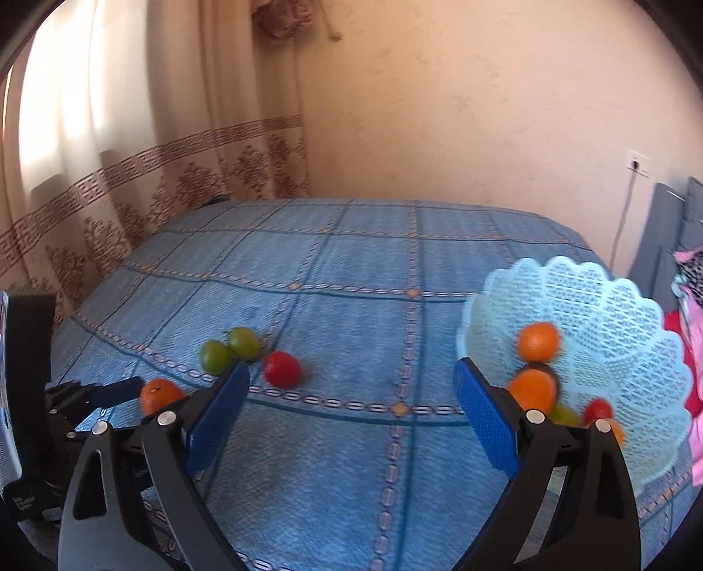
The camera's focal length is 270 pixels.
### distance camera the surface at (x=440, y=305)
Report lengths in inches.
Looks like 10.0 inches.

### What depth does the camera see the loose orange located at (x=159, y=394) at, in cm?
It's 15.5 centimetres away.

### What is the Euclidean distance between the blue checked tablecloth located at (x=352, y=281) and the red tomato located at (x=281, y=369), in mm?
I get 136 millimetres.

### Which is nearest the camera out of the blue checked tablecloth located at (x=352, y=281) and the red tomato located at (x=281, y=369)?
The red tomato is closer to the camera.

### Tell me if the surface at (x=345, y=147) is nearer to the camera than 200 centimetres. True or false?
True

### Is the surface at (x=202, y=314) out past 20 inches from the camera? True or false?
False

